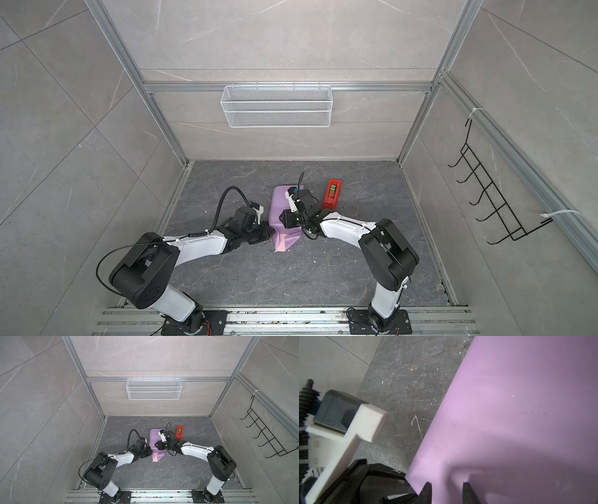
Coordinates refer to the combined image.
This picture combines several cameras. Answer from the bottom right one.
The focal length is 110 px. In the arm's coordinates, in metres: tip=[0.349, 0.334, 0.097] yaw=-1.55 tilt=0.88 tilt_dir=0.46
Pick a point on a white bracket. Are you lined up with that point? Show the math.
White bracket: pixel (365, 424)
Spot straight below the gripper: (451, 484)
Gap right in the image ≈ -0.060 m
Gap up in the image ≈ 0.050 m
Image right, in the arm's axes = (cos(yaw), sin(yaw)) = (cos(-1.55), sin(-1.55)) = (0.021, -1.000)
Image up, in the arm's axes = (-sin(yaw), cos(yaw)) = (1.000, 0.021)
Move = gap right × image right + gap up × image up = -0.060 × (0.021, -1.000) + 0.050 × (1.000, 0.021) = (0.049, 0.061) m
Target = tip + move = (0.349, 0.334) + (0.049, 0.061) = (0.398, 0.395) m
Distance to move = √(0.049² + 0.061²) = 0.078 m
Lined up (within 0.02 m)? 0.078 ≥ 0.02, so no
